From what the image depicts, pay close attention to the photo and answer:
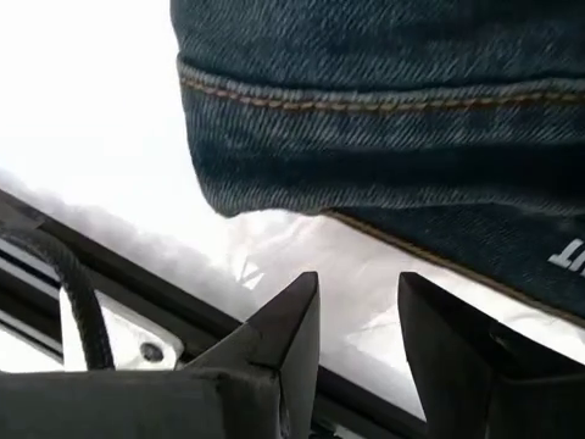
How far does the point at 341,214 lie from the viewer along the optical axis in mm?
116

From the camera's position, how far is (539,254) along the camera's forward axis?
9.7 cm

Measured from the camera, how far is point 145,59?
11.6 cm

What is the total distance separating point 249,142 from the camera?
0.271 feet

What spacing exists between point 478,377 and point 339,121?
0.161ft

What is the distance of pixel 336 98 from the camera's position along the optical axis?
0.068m

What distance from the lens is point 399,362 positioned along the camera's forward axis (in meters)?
0.139

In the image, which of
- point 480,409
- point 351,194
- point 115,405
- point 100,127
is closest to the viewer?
point 115,405

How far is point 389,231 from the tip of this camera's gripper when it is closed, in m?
0.020

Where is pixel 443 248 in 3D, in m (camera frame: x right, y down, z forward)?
(0.043, 0.008, 0.108)

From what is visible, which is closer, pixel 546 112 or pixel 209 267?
pixel 546 112

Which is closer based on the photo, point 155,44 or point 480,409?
point 480,409

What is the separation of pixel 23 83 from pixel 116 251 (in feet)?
0.229

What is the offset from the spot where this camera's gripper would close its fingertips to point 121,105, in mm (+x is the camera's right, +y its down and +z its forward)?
(-72, -57, 21)

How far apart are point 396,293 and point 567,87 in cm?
7.9

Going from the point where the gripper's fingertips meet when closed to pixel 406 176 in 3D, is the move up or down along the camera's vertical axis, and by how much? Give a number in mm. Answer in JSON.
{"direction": "up", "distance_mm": 29}

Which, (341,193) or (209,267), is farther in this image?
(209,267)

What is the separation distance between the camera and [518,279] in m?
0.104

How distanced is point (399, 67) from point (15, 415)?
0.066m

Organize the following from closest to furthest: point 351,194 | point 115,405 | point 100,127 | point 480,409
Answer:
1. point 115,405
2. point 480,409
3. point 351,194
4. point 100,127

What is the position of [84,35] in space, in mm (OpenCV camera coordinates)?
(-61, -54, 121)

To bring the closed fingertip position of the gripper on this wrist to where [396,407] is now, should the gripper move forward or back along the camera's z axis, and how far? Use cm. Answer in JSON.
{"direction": "forward", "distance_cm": 4.4}

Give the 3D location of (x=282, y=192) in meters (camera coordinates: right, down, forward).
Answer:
(-0.002, -0.006, 0.089)

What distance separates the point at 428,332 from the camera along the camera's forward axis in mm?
80

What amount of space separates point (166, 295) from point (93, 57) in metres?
0.091

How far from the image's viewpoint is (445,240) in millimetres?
106
